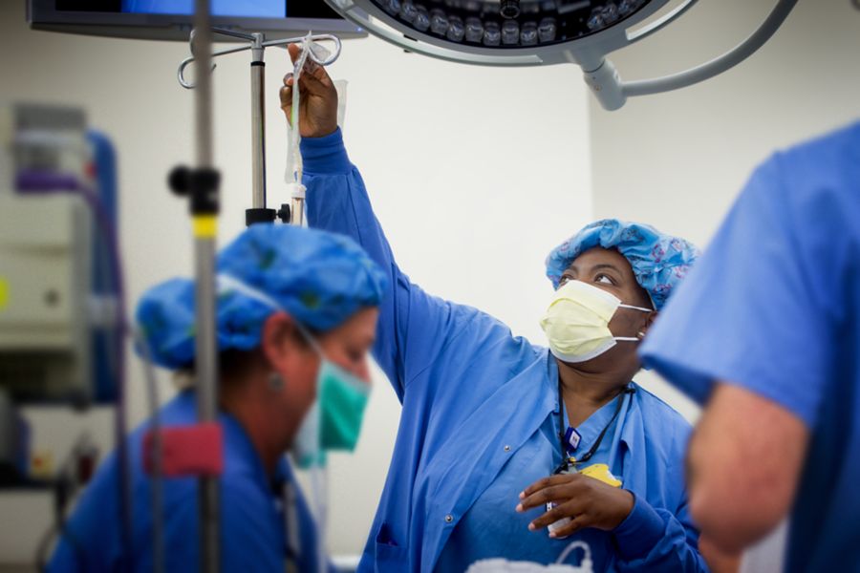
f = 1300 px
Question: Please determine whether the hair net near column 278, row 278 is closer to the camera than the iv pole near column 257, row 108. Reply YES or NO.
Answer: YES

Question: Can you tell if the clear iv tubing near column 297, row 133 is more than 10 feet away from the camera? Reply YES or NO.
Answer: NO

Question: Depth reading at the blue scrub sleeve near column 358, row 221? A rough figure will do.
Answer: roughly 7 feet

Question: Using depth, how far is the black cable near column 599, row 437 from the surface at column 786, row 186? A rough figure will do.
Answer: roughly 3 feet

Question: Estimate how far from the lens the black cable near column 599, row 437 is. A rough figure will do.
Answer: roughly 8 feet

Question: depth of the yellow surgical face mask near column 582, row 322
A rough figure will do.
Answer: roughly 8 feet

Question: Camera-to-surface at column 786, row 186 range? A rough figure will do.
Answer: roughly 5 feet

